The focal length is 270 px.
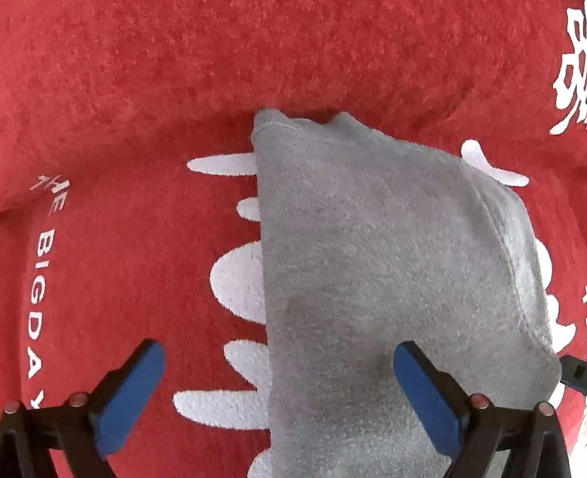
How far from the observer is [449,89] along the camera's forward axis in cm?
17.1

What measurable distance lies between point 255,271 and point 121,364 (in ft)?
0.396

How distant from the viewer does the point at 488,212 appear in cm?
15.3

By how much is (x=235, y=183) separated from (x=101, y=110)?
0.122 meters

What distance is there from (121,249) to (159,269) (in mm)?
43

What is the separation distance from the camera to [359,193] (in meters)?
0.155

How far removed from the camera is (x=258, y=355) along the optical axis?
0.515 feet

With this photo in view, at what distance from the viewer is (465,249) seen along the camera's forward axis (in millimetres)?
143

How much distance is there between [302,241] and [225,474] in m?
0.156

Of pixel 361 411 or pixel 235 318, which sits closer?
pixel 361 411

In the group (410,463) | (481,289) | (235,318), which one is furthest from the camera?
(235,318)

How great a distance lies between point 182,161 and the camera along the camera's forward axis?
22.2 centimetres

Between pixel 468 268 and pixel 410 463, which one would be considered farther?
pixel 468 268

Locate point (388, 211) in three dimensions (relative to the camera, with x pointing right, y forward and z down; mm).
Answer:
(54, 149, -16)

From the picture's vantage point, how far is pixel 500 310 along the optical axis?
5.08 inches

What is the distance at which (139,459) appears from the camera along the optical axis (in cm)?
12.2

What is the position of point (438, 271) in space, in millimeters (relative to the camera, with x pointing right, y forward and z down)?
(80, 136, 17)

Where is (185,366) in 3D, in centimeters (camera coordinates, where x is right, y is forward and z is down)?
(-7.0, 15.4, 8.2)

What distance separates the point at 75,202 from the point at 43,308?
0.360ft

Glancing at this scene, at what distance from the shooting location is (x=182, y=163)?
222 millimetres

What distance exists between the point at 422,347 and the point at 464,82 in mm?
198

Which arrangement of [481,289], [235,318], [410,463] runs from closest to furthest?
[410,463] < [481,289] < [235,318]
